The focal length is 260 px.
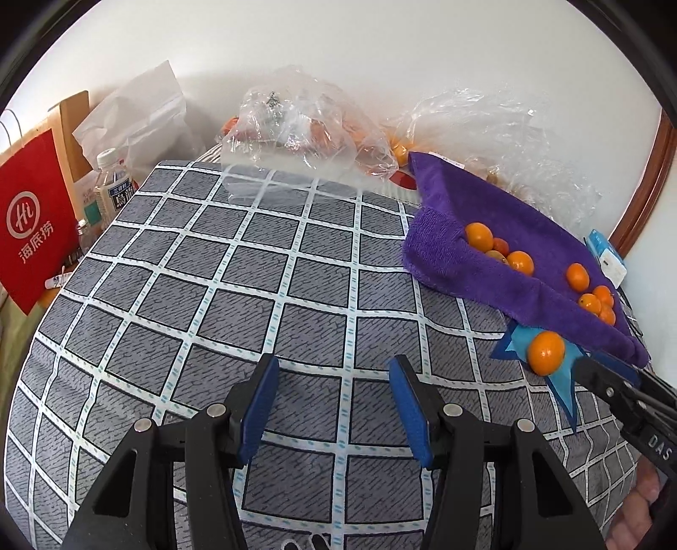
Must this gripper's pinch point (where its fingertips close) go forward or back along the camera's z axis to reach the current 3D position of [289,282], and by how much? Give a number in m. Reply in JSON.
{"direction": "forward", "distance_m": 0.028}

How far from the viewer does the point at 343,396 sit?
4.70 inches

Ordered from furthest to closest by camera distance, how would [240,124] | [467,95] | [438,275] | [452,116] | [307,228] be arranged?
1. [452,116]
2. [467,95]
3. [240,124]
4. [307,228]
5. [438,275]

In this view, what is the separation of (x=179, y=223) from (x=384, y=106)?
38.0cm

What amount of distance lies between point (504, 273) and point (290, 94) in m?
0.305

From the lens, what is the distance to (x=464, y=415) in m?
0.070

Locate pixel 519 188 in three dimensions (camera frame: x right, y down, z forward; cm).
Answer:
(30.1, -16.9, 31.7)

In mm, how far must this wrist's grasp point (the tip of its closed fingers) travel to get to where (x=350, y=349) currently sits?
11

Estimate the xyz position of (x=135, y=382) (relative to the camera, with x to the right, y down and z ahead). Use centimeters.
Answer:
(-9.7, 4.4, 9.3)

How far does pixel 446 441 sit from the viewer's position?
6.4cm

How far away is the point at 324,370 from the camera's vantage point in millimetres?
127

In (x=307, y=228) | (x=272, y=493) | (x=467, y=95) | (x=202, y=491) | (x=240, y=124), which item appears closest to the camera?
(x=202, y=491)

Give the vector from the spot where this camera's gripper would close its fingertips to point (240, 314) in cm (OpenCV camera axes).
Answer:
(-5.2, -2.3, 0.7)

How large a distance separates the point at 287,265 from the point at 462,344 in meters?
0.127

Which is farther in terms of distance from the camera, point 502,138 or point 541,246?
point 502,138

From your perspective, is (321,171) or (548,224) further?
(548,224)

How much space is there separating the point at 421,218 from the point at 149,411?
0.651ft

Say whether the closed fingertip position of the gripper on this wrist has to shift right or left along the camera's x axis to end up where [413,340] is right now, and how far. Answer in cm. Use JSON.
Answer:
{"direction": "right", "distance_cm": 4.6}

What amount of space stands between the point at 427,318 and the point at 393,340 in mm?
32

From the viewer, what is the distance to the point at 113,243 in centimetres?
14.7

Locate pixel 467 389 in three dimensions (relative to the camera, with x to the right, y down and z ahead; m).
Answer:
(0.079, 0.058, 0.131)

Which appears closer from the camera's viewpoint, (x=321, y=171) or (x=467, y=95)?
(x=321, y=171)

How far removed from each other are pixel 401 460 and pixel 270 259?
14.1 centimetres

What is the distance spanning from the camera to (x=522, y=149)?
1.050 ft

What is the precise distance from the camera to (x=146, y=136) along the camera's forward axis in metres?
0.265

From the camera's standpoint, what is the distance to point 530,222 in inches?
11.63

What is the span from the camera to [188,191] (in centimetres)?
19.3
